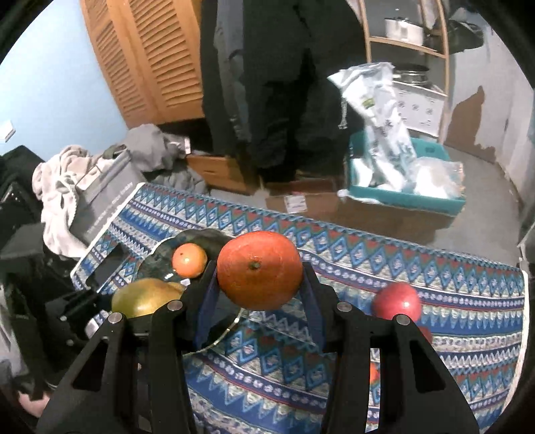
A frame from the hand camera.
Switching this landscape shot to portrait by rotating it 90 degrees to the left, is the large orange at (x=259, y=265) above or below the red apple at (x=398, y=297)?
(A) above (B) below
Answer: B
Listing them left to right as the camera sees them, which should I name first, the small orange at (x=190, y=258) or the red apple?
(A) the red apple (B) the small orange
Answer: B
